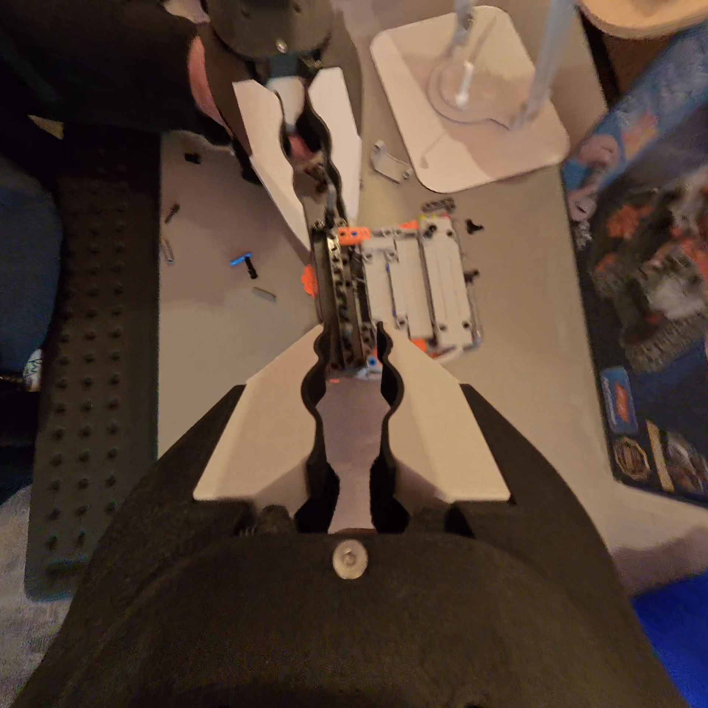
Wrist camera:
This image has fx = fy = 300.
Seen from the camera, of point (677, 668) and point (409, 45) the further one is point (409, 45).
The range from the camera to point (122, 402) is 265 millimetres.
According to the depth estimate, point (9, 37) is 231 millimetres from the camera.
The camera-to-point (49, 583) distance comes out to 237 millimetres.
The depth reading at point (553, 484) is 65 millimetres.
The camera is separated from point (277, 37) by 177 millimetres.
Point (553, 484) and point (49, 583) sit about 368 millimetres from each other.
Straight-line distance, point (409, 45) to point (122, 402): 498 millimetres.
